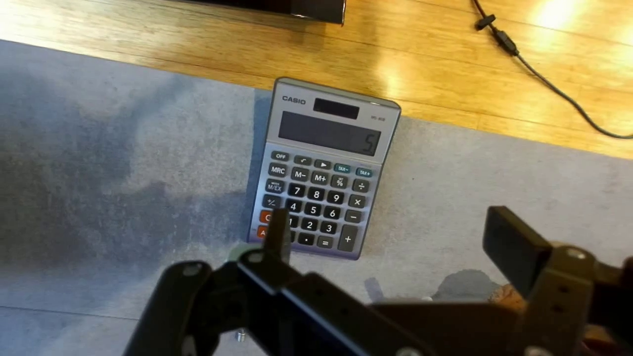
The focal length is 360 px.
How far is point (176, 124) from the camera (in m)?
0.301
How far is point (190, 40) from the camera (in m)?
0.293
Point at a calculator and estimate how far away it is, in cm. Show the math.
Location: (333, 124)
Edge pixels: (309, 252), (339, 89)
Size in the image = √((339 − 309)² + (252 − 89)²) = 166 px
Physical size ≈ 14.4 cm
Distance from the camera = focal length × physical size ÷ size in the image = 360 × 14.4 ÷ 166 = 31.2 cm
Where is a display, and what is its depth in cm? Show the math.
Location: (304, 129)
Edge pixels: (280, 124), (377, 143)
Size in the image = √((377 − 280)² + (143 − 124)²) = 99 px
Physical size ≈ 8.2 cm
Distance from the camera = focal length × physical size ÷ size in the image = 360 × 8.2 ÷ 99 = 29.8 cm
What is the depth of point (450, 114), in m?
0.327
